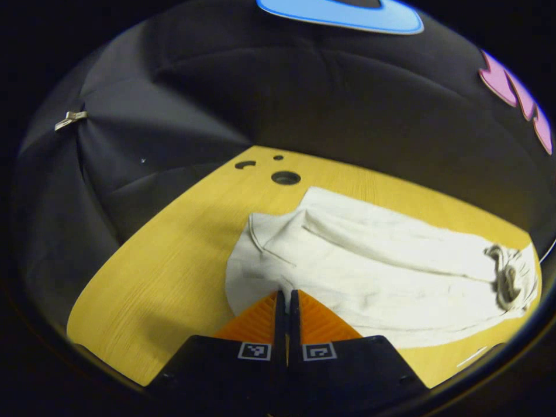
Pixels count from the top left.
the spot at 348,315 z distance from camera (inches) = 5
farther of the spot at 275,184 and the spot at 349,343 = spot at 275,184
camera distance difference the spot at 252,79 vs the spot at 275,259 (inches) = 4
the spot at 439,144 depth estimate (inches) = 9
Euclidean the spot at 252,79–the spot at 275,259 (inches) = 14
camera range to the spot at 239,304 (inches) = 6
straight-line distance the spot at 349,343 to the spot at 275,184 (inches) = 11
